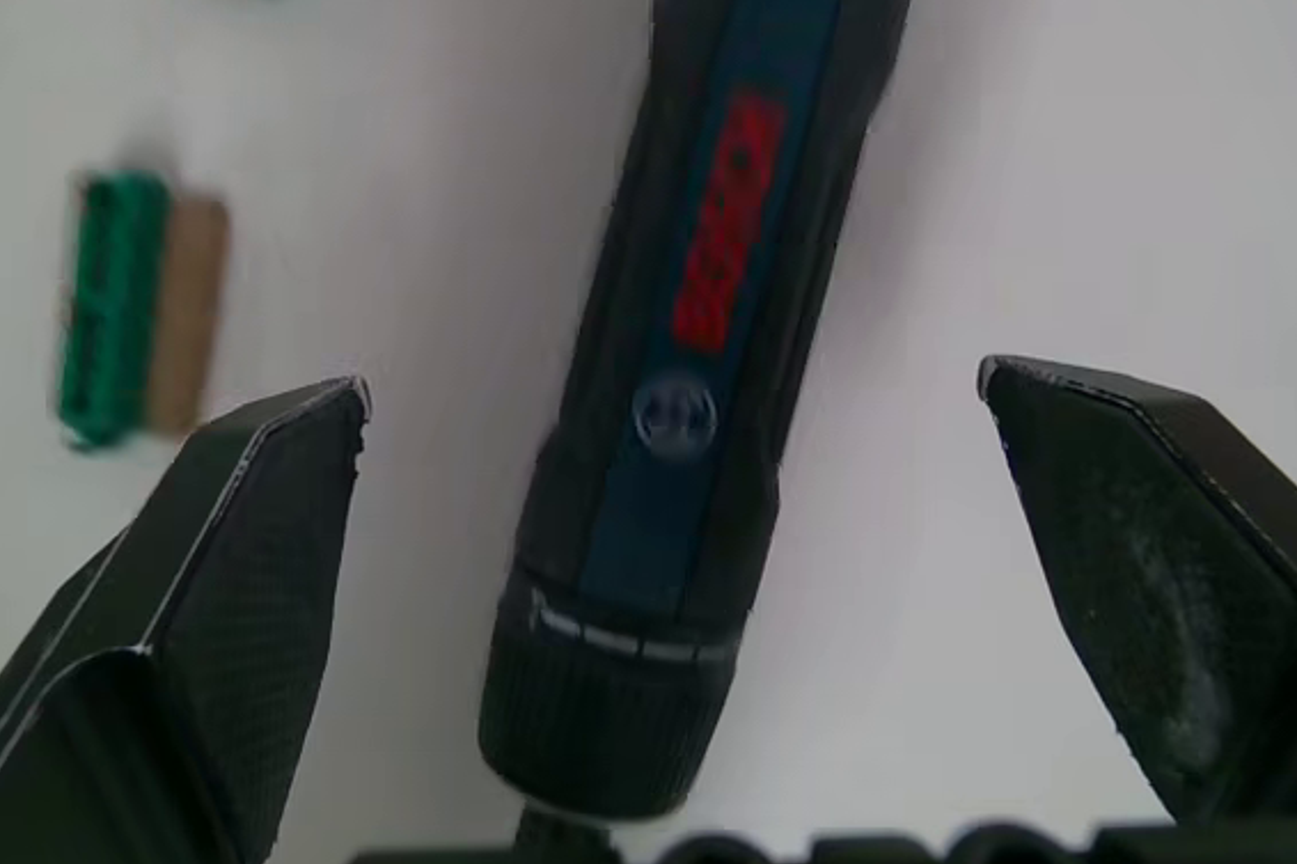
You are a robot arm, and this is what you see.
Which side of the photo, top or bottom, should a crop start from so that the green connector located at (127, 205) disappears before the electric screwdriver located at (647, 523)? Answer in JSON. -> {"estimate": "top"}
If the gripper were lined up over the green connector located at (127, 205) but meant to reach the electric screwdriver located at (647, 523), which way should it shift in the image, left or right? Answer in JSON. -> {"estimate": "right"}
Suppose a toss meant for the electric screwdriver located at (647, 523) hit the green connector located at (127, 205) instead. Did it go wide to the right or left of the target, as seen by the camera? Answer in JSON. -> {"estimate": "left"}
